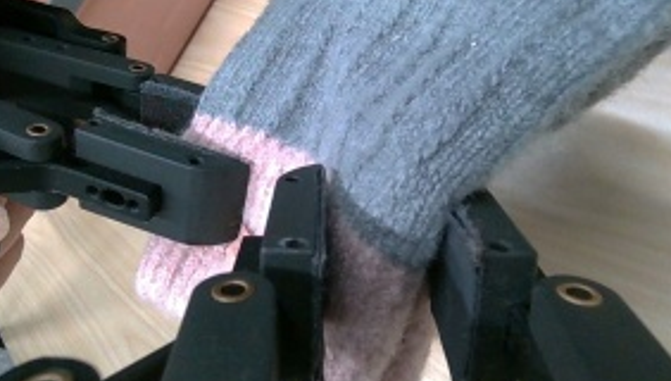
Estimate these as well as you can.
I need the actual distance from the spot at (422, 86) to the spot at (303, 101), not the on-screen one.
(A) 1.2 inches
(B) 0.6 inches

(A)

Say the depth of the spot at (320, 277).
(A) 2.8 inches
(B) 0.7 inches
(C) 1.3 inches

(A)

distance camera the spot at (422, 86)
(A) 3.5 inches
(B) 7.3 inches
(C) 31.6 inches
(D) 15.2 inches

(A)

